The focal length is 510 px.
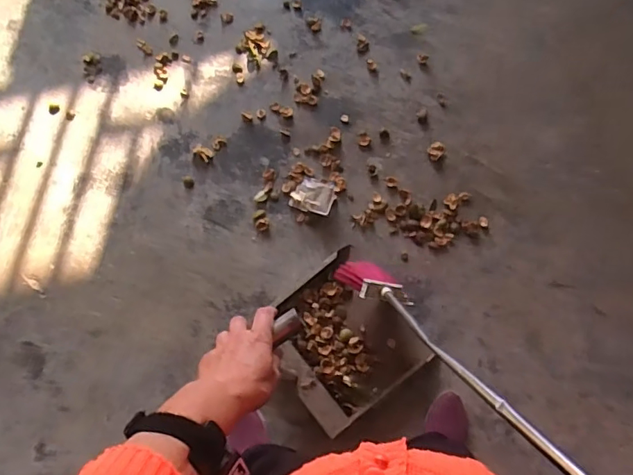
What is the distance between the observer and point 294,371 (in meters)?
1.18

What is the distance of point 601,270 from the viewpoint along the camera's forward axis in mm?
1206

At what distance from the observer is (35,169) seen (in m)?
1.40

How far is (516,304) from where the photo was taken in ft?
3.92

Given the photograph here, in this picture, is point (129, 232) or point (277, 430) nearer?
point (277, 430)

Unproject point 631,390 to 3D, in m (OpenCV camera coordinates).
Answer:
(0.744, 0.362, 1.212)

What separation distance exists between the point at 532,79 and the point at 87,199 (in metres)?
1.24

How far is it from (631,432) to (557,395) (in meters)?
0.20

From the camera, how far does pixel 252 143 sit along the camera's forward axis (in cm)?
135.9

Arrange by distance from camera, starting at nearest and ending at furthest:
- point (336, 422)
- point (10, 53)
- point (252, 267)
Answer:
point (336, 422) < point (252, 267) < point (10, 53)

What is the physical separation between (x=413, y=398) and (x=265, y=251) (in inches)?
19.68

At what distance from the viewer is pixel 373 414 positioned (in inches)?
46.23

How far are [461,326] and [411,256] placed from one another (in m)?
0.21

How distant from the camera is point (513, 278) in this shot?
118.6 centimetres

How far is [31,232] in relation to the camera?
1.37 meters

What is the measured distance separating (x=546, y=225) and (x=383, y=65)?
0.58 meters

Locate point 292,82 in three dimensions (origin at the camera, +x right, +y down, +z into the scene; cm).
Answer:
(-6.5, -41.9, 138.6)

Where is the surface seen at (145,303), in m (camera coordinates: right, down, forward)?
(-0.444, 0.170, 1.331)

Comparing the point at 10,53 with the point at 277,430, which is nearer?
the point at 277,430

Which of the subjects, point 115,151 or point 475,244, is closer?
point 475,244

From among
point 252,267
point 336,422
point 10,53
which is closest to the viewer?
point 336,422

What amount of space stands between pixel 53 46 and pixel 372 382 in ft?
4.14

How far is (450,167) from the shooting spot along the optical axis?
130.7cm
